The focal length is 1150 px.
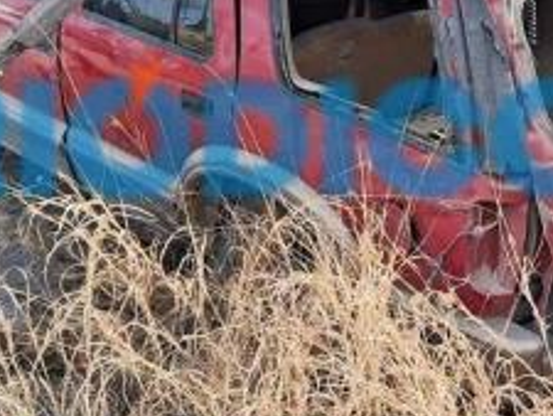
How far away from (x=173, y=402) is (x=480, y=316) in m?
0.89

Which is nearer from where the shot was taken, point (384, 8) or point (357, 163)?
point (357, 163)

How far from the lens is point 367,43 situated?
4277mm

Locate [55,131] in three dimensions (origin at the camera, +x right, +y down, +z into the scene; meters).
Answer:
(-0.79, -0.28, 4.34)

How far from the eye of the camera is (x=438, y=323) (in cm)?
313

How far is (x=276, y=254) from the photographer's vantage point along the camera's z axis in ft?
11.5

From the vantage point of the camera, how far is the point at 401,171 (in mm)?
3322

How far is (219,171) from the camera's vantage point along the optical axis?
3704 millimetres

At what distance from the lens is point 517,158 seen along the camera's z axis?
3.14m

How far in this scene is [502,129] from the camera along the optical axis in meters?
3.14

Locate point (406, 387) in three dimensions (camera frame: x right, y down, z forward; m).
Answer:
(0.32, 0.44, 2.85)

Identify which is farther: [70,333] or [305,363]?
[70,333]

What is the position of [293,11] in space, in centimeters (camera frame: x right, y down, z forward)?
(6, -69, 405)

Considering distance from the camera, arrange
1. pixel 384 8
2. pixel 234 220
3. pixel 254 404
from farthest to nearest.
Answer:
pixel 384 8
pixel 234 220
pixel 254 404

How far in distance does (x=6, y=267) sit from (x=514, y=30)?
187cm

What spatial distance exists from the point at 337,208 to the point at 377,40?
105cm

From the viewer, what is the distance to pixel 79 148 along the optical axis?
13.9ft

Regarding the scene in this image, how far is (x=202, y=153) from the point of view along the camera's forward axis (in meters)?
3.76

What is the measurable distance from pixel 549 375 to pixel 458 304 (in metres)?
0.35

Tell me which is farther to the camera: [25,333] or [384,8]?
[384,8]

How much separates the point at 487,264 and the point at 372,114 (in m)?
0.56

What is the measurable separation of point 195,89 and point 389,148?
775 millimetres

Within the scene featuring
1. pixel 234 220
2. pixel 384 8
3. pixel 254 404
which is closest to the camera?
pixel 254 404
